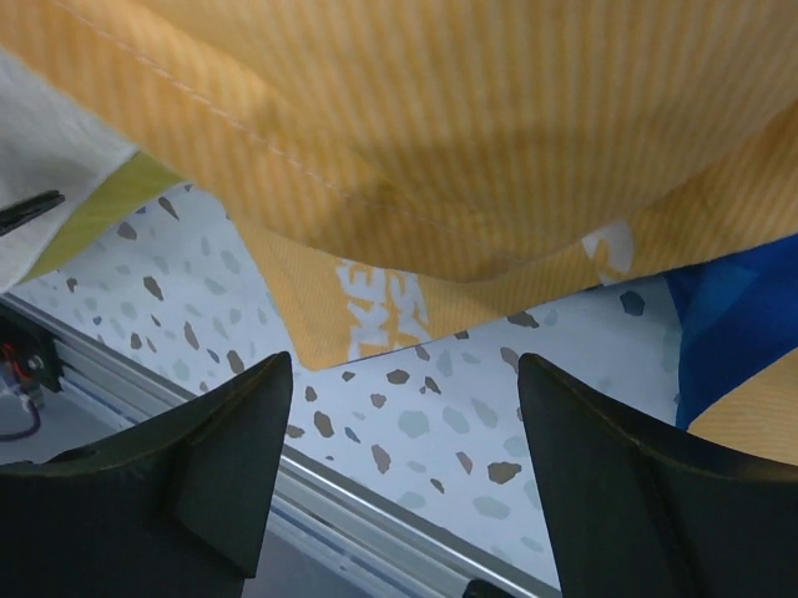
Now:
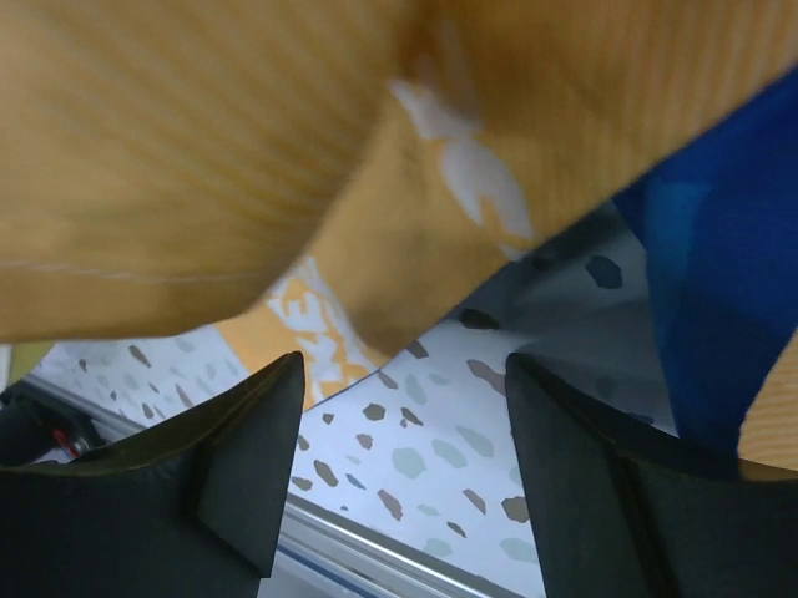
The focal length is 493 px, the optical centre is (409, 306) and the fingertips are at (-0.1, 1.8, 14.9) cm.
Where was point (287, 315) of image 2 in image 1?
[350, 282]
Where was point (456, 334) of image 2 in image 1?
[500, 326]
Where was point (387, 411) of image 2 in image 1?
[410, 378]
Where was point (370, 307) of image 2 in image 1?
[444, 292]
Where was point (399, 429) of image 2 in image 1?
[416, 394]
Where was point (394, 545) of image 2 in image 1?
[370, 496]
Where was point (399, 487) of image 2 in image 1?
[395, 444]
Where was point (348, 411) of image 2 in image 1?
[371, 373]
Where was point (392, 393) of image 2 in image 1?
[422, 363]
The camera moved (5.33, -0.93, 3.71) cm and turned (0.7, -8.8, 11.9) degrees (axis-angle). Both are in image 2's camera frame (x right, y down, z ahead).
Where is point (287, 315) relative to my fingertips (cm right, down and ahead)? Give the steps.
Match in image 1: (350, 282)
Lens distortion: small
Corrected for the turn = (350, 282) rotated by (-0.7, 8.8, -11.9) degrees = (422, 293)
Disparity in x = 422 − 287 = 135 px
Pixels from centre = 422 − 409 = 13 px
Depth = (focal length × move right − pixels from centre × move ahead) / disparity = (493 × 5.33 − 13 × 3.71) / 135 = (2627.69 − 48.23) / 135 = 2579.46 / 135 = 19.1 cm
Right of the camera = (x − centre x) × depth / focal length = (287 − 409) × 19.1 / 493 = -4.7 cm
Down from the camera = (y − centre y) × depth / focal length = (315 − 306) × 19.1 / 493 = 0.3 cm
Offset = (right, down, depth) − fingertips = (-4.7, 0.3, 19.1) − (-0.1, 1.8, 14.9) = (-4.6, -1.5, 4.2) cm
Between the fingers? no
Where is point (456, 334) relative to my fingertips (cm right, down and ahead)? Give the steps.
Match in image 1: (500, 326)
Lens distortion: small
Corrected for the turn = (500, 326) rotated by (-0.7, 8.8, -11.9) degrees = (584, 305)
Disparity in x = 584 − 456 = 128 px
Pixels from centre = 584 − 409 = 175 px
Depth = (focal length × move right − pixels from centre × move ahead) / disparity = (493 × 5.33 − 175 × 3.71) / 128 = (2627.69 − 649.25) / 128 = 1978.44 / 128 = 15.5 cm
Right of the camera = (x − centre x) × depth / focal length = (456 − 409) × 15.5 / 493 = 1.5 cm
Down from the camera = (y − centre y) × depth / focal length = (334 − 306) × 15.5 / 493 = 0.9 cm
Offset = (right, down, depth) − fingertips = (1.5, 0.9, 15.5) − (-0.1, 1.8, 14.9) = (1.6, -0.9, 0.6) cm
Between the fingers? maybe
